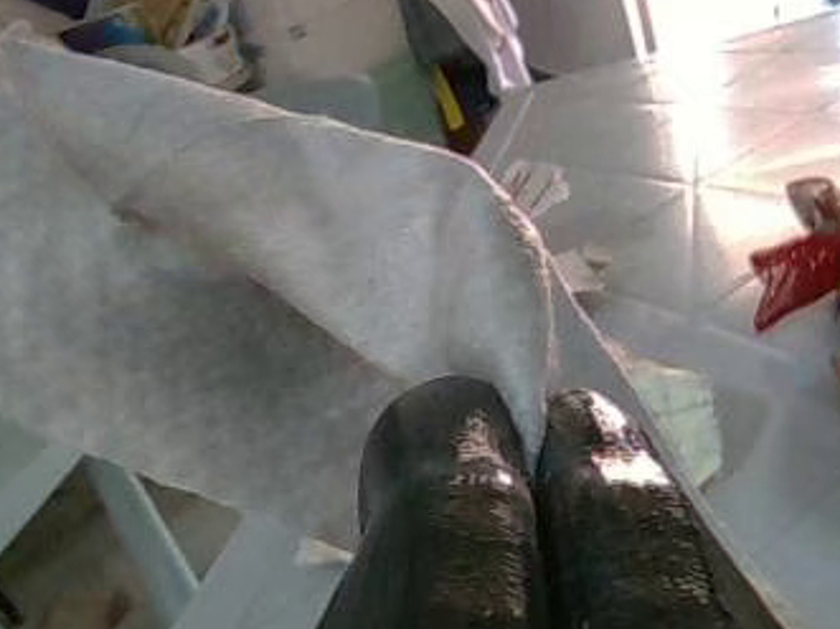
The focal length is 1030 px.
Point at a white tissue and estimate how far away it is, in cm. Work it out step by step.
Position in the image: (163, 285)
Opposite edges: (143, 473), (285, 111)
Span in pixels = sqrt((285 - 143)^2 + (473 - 111)^2) = 389 px
Real span ≈ 4.5 cm
Depth = focal length * real span / span in pixels = 1030 * 4.5 / 389 = 11.9 cm
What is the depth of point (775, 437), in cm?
31.8
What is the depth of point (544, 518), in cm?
7.7
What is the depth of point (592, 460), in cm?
8.0
